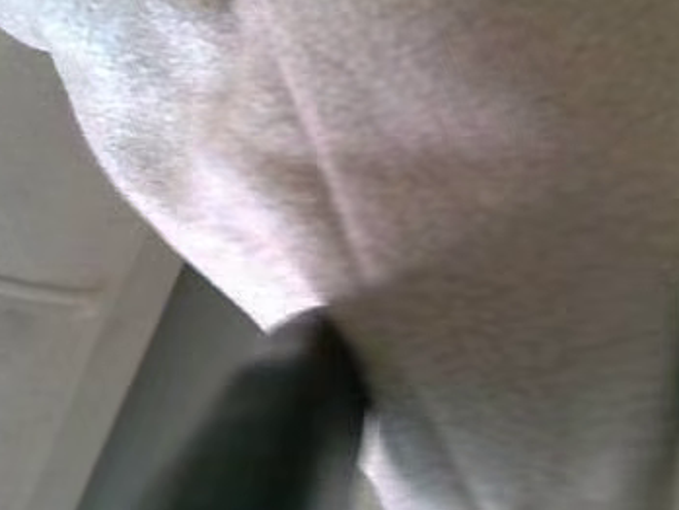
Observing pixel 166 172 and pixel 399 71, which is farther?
pixel 166 172

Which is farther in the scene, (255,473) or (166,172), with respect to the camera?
(166,172)

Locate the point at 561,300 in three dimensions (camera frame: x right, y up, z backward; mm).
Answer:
(22, -5, -78)

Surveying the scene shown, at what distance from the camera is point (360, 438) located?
0.280 ft

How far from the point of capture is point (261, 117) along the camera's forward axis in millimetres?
81

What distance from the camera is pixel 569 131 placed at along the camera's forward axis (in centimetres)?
7.1

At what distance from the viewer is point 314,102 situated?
2.96 inches

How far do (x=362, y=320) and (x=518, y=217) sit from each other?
0.067 feet

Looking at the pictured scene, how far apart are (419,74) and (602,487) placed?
0.165 feet

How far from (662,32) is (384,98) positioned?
0.03m

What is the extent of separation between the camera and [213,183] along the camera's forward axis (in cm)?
9.2

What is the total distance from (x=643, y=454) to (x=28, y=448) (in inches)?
13.18

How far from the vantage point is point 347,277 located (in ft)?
0.27

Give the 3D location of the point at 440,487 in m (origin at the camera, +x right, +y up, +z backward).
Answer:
(0.012, -0.027, -0.091)

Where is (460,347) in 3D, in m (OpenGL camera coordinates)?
(0.013, -0.010, -0.082)

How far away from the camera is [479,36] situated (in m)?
0.07

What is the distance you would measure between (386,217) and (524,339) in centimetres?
1.9

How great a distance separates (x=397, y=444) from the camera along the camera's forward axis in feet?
0.29

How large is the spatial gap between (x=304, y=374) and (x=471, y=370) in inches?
0.69

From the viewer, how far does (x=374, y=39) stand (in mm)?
70

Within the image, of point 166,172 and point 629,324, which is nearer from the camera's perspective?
point 629,324
